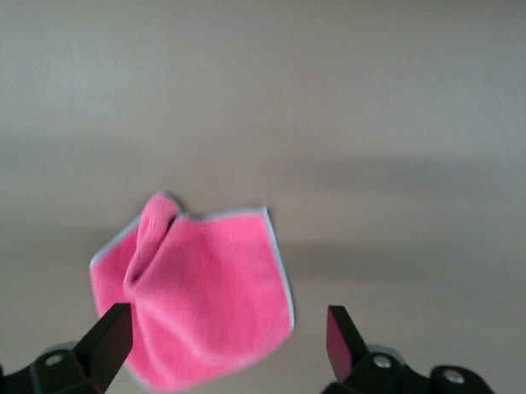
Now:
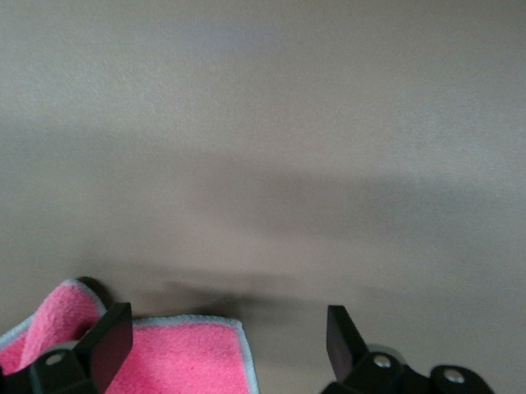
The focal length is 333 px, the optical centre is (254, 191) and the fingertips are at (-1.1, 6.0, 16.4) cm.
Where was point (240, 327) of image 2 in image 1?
[266, 212]
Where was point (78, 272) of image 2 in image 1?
[162, 187]
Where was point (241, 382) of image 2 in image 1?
[269, 251]
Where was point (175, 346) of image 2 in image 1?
[225, 231]
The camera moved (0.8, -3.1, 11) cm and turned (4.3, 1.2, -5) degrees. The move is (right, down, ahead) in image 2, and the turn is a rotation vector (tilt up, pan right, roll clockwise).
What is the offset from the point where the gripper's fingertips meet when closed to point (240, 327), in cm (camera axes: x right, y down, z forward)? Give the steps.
In image 1: (266, 212)
Lens distortion: small
With the camera's turn undone = (266, 212) rotated by (-4.3, -1.2, 5) degrees = (256, 238)
Disparity in y = 238 - 327 = -89 px
Pixels from centre = 238 - 191 = 47 px
Depth = (focal length · move down - pixels from centre · move ahead) / disparity = (333 · (-3.1) - 47 · 11) / (-89) = (-1032.3 - 517) / (-89) = -1549.3 / (-89) = 17.4 cm
Right of the camera = (x - centre x) · depth / focal length = (240 - 254) · 17.4 / 333 = -0.7 cm
Down from the camera = (y - centre y) · depth / focal length = (327 - 191) · 17.4 / 333 = 7.1 cm
Offset = (right, down, depth) - fingertips = (-0.7, 7.1, 17.4) - (-1.1, 6.0, 16.4) = (0.4, 1.1, 1.0) cm
Would the fingertips close on that exact spot? maybe
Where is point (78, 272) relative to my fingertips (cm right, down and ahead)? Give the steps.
In image 1: (162, 187)
Lens distortion: small
With the camera's turn undone = (162, 187) rotated by (-4.3, -1.2, 5) degrees = (154, 204)
Disparity in x = 154 - 78 = 76 px
Pixels from centre = 154 - 254 = -100 px
Depth = (focal length · move right - pixels from centre · move ahead) / disparity = (333 · 0.8 - (-100) · 11) / 76 = (266.4 - (-1100)) / 76 = 1366.4 / 76 = 18.0 cm
Right of the camera = (x - centre x) · depth / focal length = (78 - 254) · 18.0 / 333 = -9.5 cm
Down from the camera = (y - centre y) · depth / focal length = (272 - 191) · 18.0 / 333 = 4.4 cm
Offset = (right, down, depth) - fingertips = (-9.5, 4.4, 18.0) - (-1.1, 6.0, 16.4) = (-8.4, -1.6, 1.6) cm
Would the fingertips close on that exact spot? no
